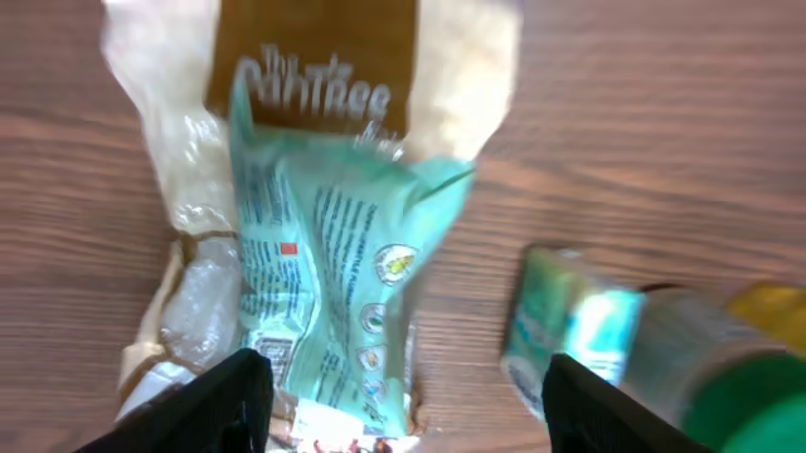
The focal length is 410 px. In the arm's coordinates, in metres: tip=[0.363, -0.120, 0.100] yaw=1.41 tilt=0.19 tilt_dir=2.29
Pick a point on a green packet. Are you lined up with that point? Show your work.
Green packet: pixel (334, 252)
Spot straight below the gripper: (390, 313)
Error right in the image ≈ -0.016 m
Error up in the image ≈ 0.019 m
Image right, in the arm's axes = (cos(yaw), sin(yaw)) = (cos(1.41), sin(1.41)) = (0.160, 0.987)
Image up, in the arm's axes = (-sin(yaw), cos(yaw)) = (-0.987, 0.160)
Move = error right × image right + error up × image up = -0.016 × (0.160, 0.987) + 0.019 × (-0.987, 0.160) = (-0.021, -0.013) m
Goal = tip + move = (0.363, -0.120) + (-0.021, -0.013) = (0.342, -0.133) m
Distance to move = √((-0.021)² + (-0.013)²) = 0.025 m
Lined up (within 0.02 m)? 0.025 ≥ 0.02, so no
